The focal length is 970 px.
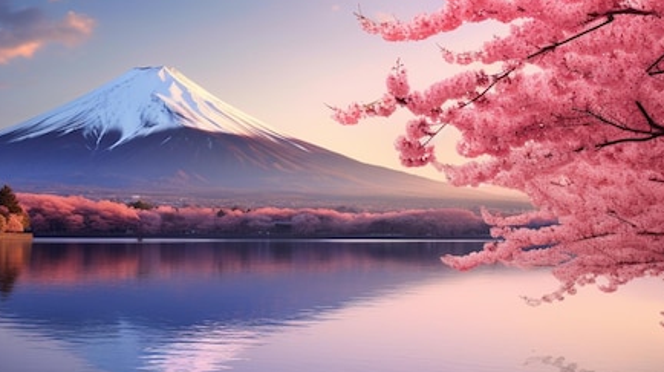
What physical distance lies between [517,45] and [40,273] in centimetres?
4829

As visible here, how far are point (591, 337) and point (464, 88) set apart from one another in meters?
17.2

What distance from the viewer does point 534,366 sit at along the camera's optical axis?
1965 cm

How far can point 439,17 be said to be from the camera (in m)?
10.4

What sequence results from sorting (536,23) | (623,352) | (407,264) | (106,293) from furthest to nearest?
(407,264)
(106,293)
(623,352)
(536,23)

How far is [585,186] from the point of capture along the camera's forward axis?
1561 cm

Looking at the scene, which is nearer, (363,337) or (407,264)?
(363,337)

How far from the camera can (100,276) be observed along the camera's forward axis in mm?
52576

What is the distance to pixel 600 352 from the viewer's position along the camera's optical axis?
2224 cm

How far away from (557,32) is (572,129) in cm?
103

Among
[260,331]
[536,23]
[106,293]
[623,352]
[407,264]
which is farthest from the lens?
[407,264]

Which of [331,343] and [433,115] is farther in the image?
[331,343]

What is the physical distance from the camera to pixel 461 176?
1405 centimetres

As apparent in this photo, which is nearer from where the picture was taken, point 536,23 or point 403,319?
point 536,23

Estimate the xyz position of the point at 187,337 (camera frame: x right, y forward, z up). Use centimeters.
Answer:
(-376, 2500, -394)

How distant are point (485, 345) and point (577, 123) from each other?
47.9 feet

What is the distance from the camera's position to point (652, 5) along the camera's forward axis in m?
9.64

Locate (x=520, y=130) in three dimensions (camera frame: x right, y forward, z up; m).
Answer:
(1.97, 10.18, 0.57)

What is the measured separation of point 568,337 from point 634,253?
10647 millimetres

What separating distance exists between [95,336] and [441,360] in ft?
30.8

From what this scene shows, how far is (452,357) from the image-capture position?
2127 centimetres

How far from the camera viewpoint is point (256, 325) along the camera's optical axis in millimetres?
28108

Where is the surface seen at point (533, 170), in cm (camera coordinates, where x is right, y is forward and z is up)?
(217, 1053, 16)
